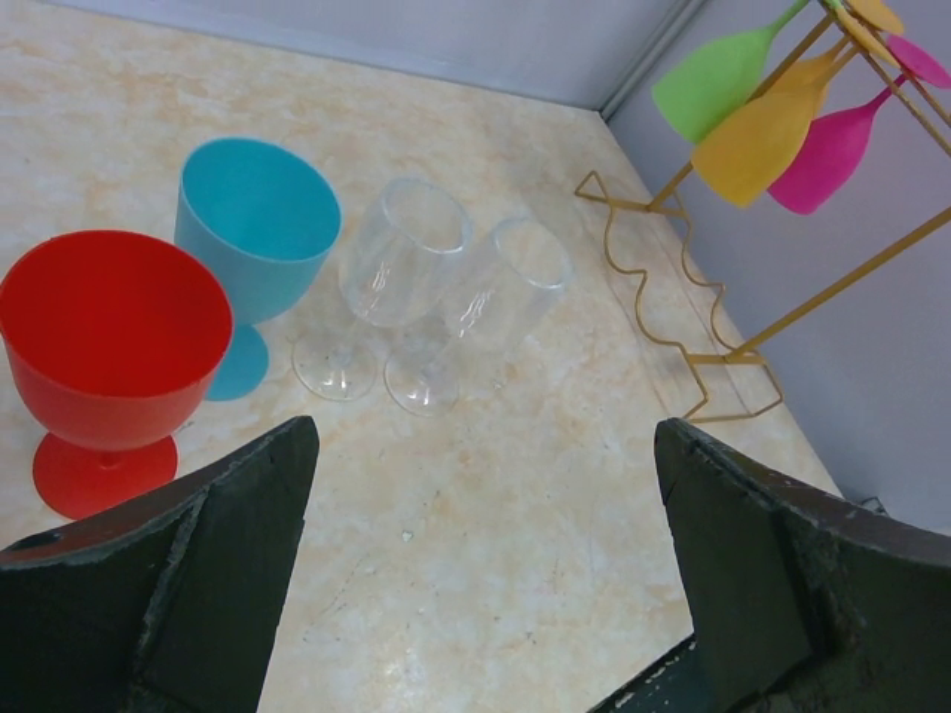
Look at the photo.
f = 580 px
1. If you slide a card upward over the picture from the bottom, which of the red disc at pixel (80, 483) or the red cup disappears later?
The red cup.
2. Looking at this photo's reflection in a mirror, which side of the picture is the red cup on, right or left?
Right.
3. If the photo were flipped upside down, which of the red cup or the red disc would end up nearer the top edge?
The red disc.
